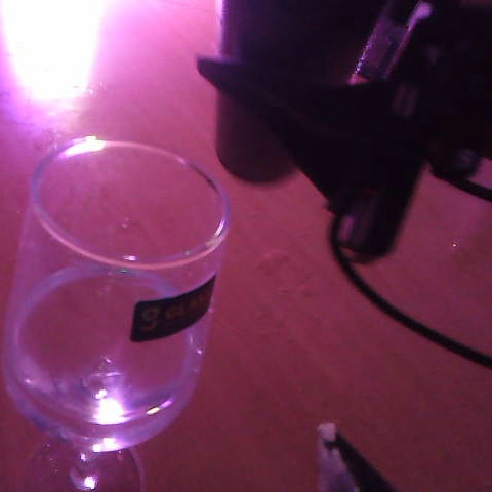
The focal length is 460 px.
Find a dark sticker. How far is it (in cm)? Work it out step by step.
Position in the image: (160, 318)
Endpoints: (132, 326), (210, 299)
Apparent size = sqrt((210 - 132)^2 + (326 - 299)^2) = 83 px
Actual size ≈ 2.4 cm
Distance = focal length * actual size / apparent size = 460 * 2.4 / 83 = 13.3 cm
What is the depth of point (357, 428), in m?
0.337
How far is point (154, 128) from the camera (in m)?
0.593
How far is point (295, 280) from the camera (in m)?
0.438
